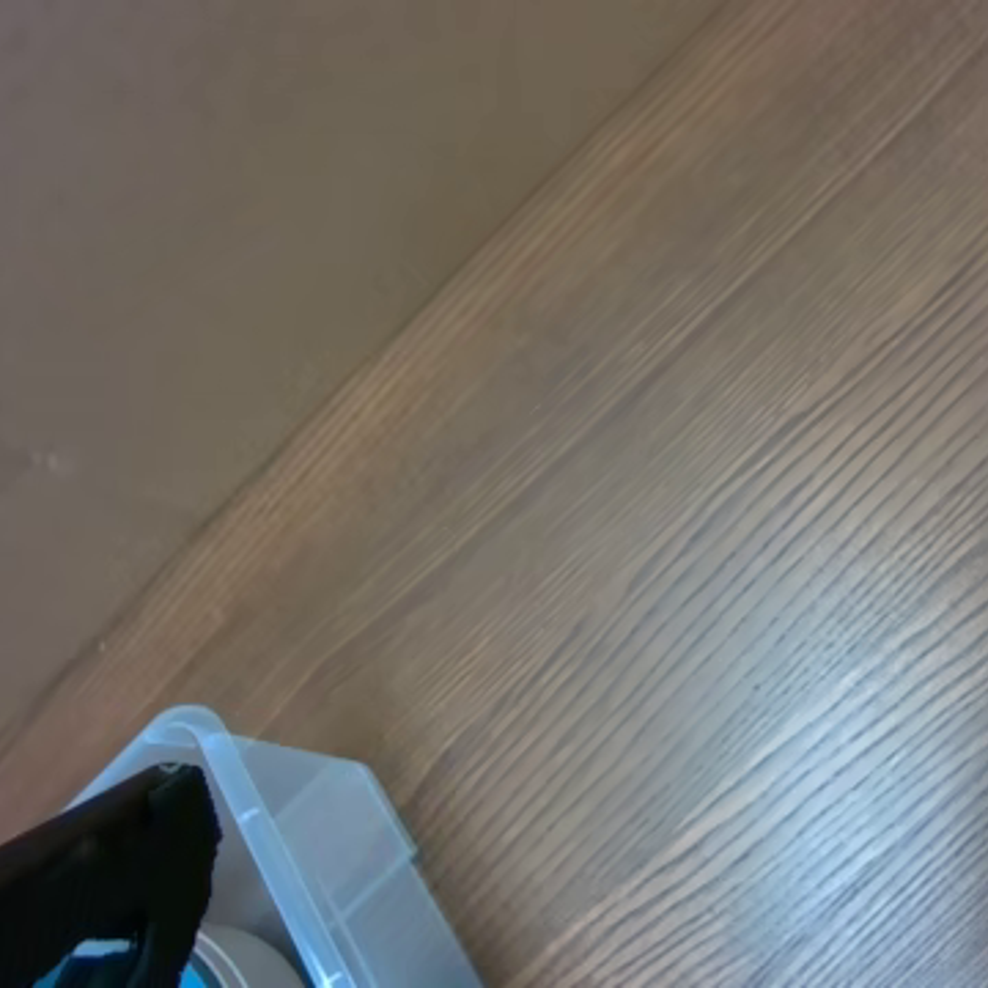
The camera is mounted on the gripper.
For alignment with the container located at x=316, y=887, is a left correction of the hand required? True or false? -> true
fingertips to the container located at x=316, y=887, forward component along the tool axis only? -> 0.205 m
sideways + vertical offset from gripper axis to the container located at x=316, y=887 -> left: 0.134 m, down: 0.245 m
